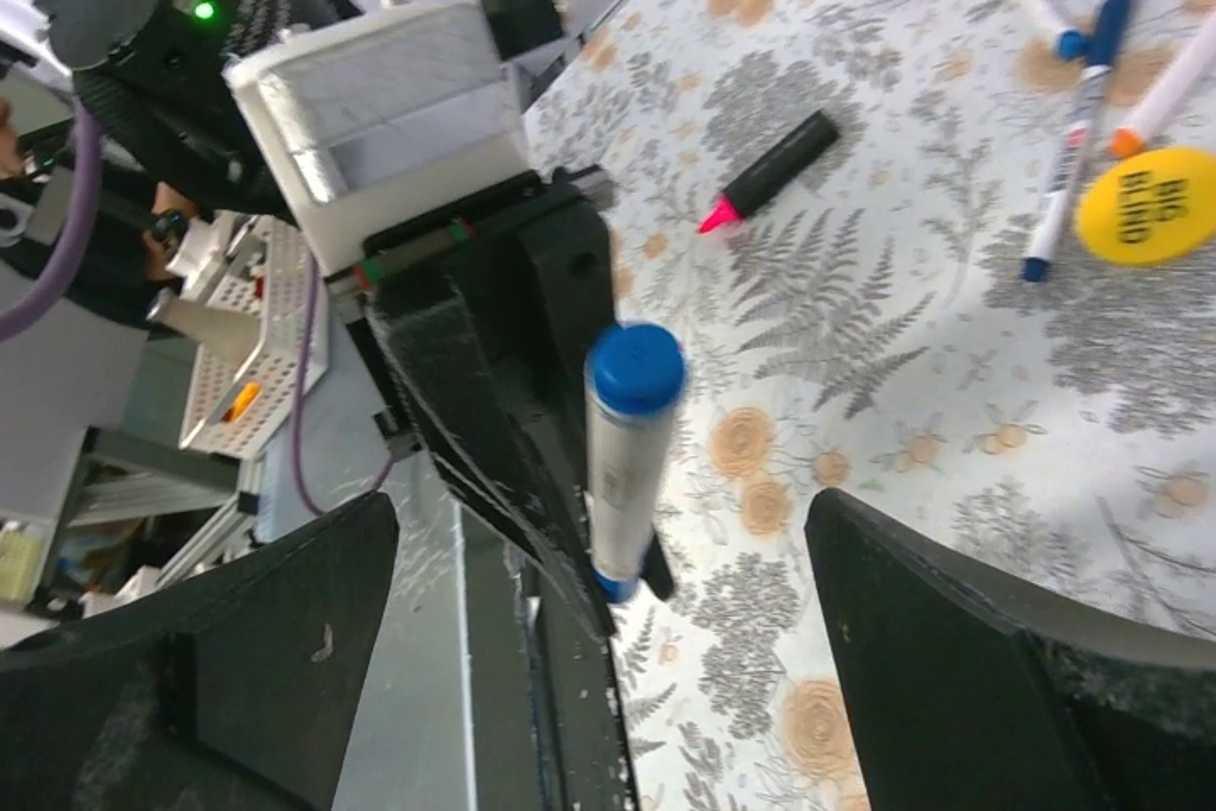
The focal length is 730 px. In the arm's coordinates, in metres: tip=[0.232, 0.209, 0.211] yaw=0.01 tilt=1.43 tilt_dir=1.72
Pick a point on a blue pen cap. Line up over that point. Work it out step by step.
Blue pen cap: pixel (635, 359)
Where the gripper would land: (609, 507)
Gap right in the picture ≈ 0.037 m
Gap up in the picture ≈ 0.004 m
Picture right, in the arm's axes = (cos(yaw), sin(yaw)) = (cos(0.01), sin(0.01)) = (1.000, 0.010)
Picture up, in the arm's axes = (-sin(yaw), cos(yaw)) = (-0.010, 1.000)
Move = gap right × picture right + gap up × picture up = 0.037 × (1.000, 0.010) + 0.004 × (-0.010, 1.000) = (0.037, 0.004) m
Target = tip + move = (0.232, 0.209) + (0.037, 0.004) = (0.269, 0.213) m
Length of the move = √(0.037² + 0.004²) = 0.037 m
Already lined up (within 0.02 m)? 0.037 ≥ 0.02, so no
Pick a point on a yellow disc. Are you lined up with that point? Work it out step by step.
Yellow disc: pixel (1157, 203)
Where the gripper would land: (609, 507)
Gap right in the picture ≈ 0.110 m
Gap up in the picture ≈ 0.152 m
Picture right, in the arm's axes = (cos(yaw), sin(yaw)) = (cos(0.01), sin(0.01)) = (1.000, 0.010)
Picture up, in the arm's axes = (-sin(yaw), cos(yaw)) = (-0.010, 1.000)
Move = gap right × picture right + gap up × picture up = 0.110 × (1.000, 0.010) + 0.152 × (-0.010, 1.000) = (0.108, 0.153) m
Target = tip + move = (0.232, 0.209) + (0.108, 0.153) = (0.340, 0.362) m
Length of the move = √(0.108² + 0.153²) = 0.187 m
Lined up (within 0.02 m)? 0.187 ≥ 0.02, so no
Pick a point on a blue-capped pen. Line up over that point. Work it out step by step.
Blue-capped pen: pixel (1073, 156)
Where the gripper would land: (609, 507)
Gap right in the picture ≈ 0.091 m
Gap up in the picture ≈ 0.191 m
Picture right, in the arm's axes = (cos(yaw), sin(yaw)) = (cos(0.01), sin(0.01)) = (1.000, 0.010)
Picture up, in the arm's axes = (-sin(yaw), cos(yaw)) = (-0.010, 1.000)
Move = gap right × picture right + gap up × picture up = 0.091 × (1.000, 0.010) + 0.191 × (-0.010, 1.000) = (0.089, 0.192) m
Target = tip + move = (0.232, 0.209) + (0.089, 0.192) = (0.321, 0.401) m
Length of the move = √(0.089² + 0.192²) = 0.212 m
Already lined up (within 0.02 m)? 0.212 ≥ 0.02, so no
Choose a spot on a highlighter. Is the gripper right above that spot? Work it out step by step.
Highlighter: pixel (759, 185)
Where the gripper would land: (609, 507)
Gap right in the picture ≈ -0.053 m, ignoring height (the point only appears right of the landing spot because of the viewpoint)
Gap up in the picture ≈ 0.271 m
Picture right, in the arm's axes = (cos(yaw), sin(yaw)) = (cos(0.01), sin(0.01)) = (1.000, 0.010)
Picture up, in the arm's axes = (-sin(yaw), cos(yaw)) = (-0.010, 1.000)
Move = gap right × picture right + gap up × picture up = -0.053 × (1.000, 0.010) + 0.271 × (-0.010, 1.000) = (-0.056, 0.270) m
Target = tip + move = (0.232, 0.209) + (-0.056, 0.270) = (0.176, 0.479) m
Length of the move = √((-0.056)² + 0.270²) = 0.276 m
Lined up (within 0.02 m)? 0.276 ≥ 0.02, so no
